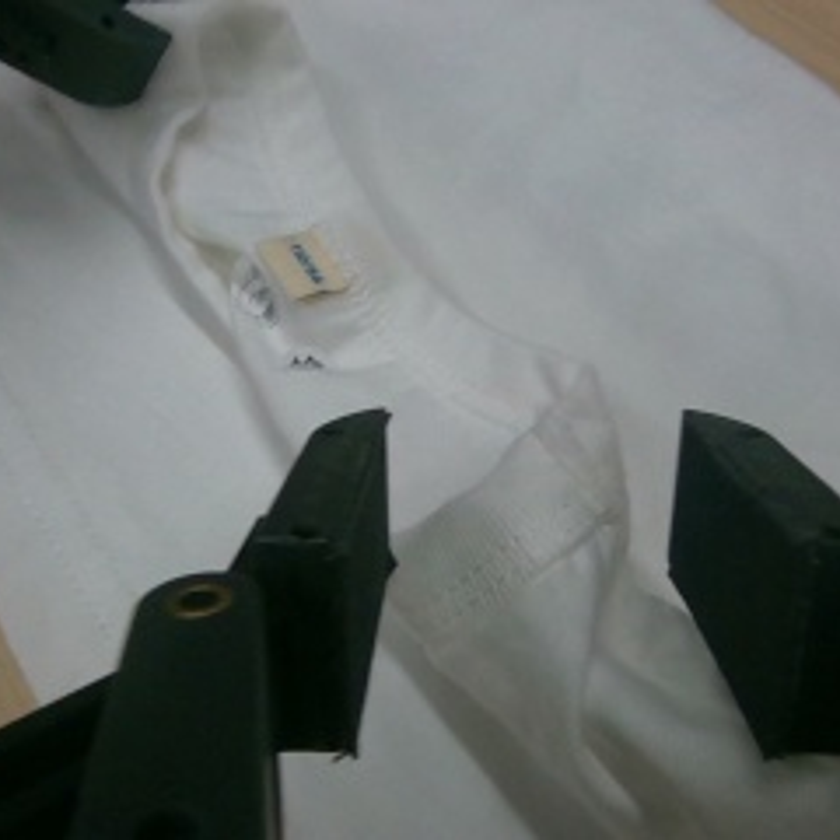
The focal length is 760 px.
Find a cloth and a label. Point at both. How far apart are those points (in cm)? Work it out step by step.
Cloth: pixel (596, 180), depth ≈ 18.5 cm
Label: pixel (295, 257), depth ≈ 15.2 cm
Gap across the image ≈ 7.1 cm
Depth gap = 18.5 - 15.2 = 3.3 cm
Distance = √(gap across the image² + depth gap²) = √(7.1² + 3.3²) = 7.8 cm
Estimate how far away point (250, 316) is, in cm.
14.7
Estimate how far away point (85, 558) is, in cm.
13.5
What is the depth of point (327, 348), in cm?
13.8
